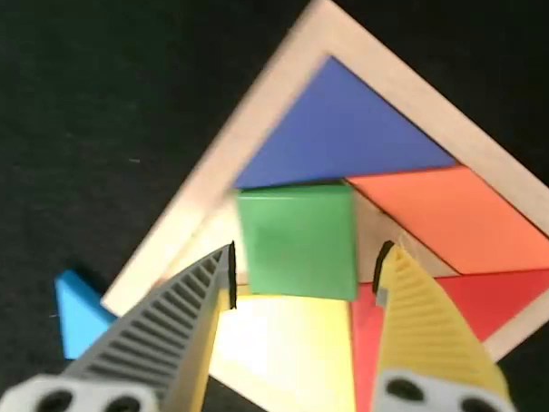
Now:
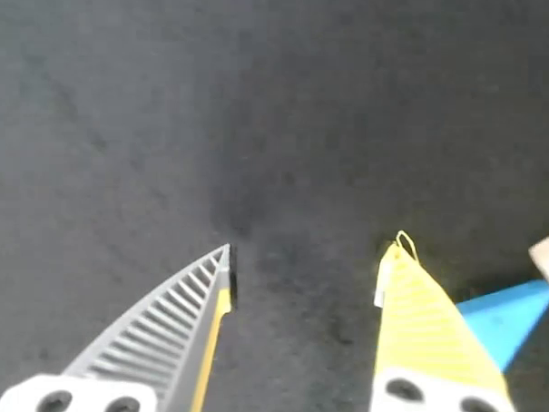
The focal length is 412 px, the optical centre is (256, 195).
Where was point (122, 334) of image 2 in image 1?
on the gripper
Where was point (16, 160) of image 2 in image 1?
out of view
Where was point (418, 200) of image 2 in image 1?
[23, 274]
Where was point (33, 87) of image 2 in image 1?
out of view
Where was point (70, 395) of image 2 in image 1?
on the gripper
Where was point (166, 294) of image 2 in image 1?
on the gripper
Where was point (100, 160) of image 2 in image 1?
out of view
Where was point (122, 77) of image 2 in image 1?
out of view
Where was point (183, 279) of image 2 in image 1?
on the gripper
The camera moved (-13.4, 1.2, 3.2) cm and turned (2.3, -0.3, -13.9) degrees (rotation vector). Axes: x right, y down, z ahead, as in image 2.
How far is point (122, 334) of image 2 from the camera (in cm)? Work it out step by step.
Same point in image 1: it moves with the camera, so can't triangulate
Depth ≈ 8.8 cm
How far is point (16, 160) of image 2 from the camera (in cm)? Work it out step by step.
Same point in image 1: out of view, so can't triangulate
Depth ≈ 13.2 cm
